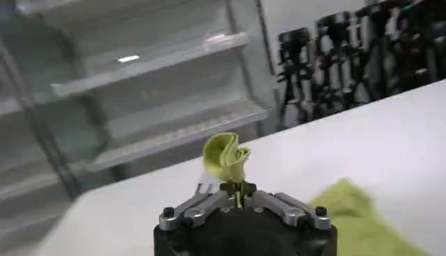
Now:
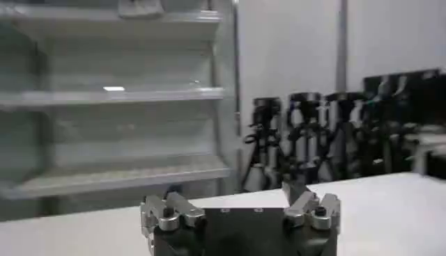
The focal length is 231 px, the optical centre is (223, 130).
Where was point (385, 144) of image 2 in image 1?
[429, 50]
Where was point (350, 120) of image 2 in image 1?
[386, 33]
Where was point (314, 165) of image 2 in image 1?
[350, 89]
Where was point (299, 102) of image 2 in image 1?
[327, 27]
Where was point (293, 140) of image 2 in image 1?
[325, 68]
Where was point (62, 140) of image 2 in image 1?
[113, 117]
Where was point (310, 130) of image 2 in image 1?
[342, 54]
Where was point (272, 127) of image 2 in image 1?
[302, 60]
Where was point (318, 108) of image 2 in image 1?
[348, 29]
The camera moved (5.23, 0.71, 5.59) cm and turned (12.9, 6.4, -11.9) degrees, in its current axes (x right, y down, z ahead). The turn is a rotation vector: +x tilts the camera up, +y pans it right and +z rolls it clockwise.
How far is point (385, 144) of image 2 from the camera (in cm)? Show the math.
In image 1: (429, 50)
Lens distortion: small
With the camera's turn undone = (429, 50) rotated by (-12.9, -6.4, 11.9) degrees = (387, 145)
Shift in x = 387 − 385 = 2 px, too small to triangulate
Depth by eye ≈ 137.8 cm
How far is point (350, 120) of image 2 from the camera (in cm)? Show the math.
In image 1: (386, 33)
Lens distortion: small
With the camera's turn undone = (386, 33) rotated by (-12.9, -6.4, 11.9) degrees = (353, 122)
Shift in x = 353 − 350 = 3 px, too small to triangulate
Depth by eye ≈ 140.2 cm
